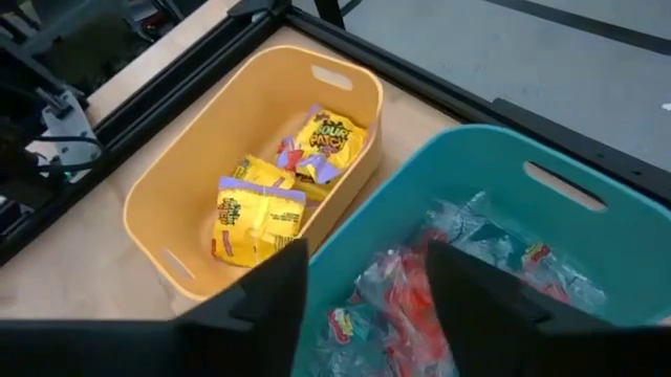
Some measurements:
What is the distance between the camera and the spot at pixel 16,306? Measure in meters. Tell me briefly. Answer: In this image, the depth of the spot at pixel 16,306 is roughly 0.361 meters.
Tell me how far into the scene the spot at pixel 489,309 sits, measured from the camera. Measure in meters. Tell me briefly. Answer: The spot at pixel 489,309 lies at roughly 0.070 meters from the camera.
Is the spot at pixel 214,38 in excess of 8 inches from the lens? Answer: yes
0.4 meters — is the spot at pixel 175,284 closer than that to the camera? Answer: yes
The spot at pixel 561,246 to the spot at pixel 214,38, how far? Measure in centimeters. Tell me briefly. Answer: Straight-line distance, the spot at pixel 561,246 to the spot at pixel 214,38: 46.5 centimeters.
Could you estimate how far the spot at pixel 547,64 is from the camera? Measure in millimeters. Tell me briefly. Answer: The depth of the spot at pixel 547,64 is 1316 millimeters.
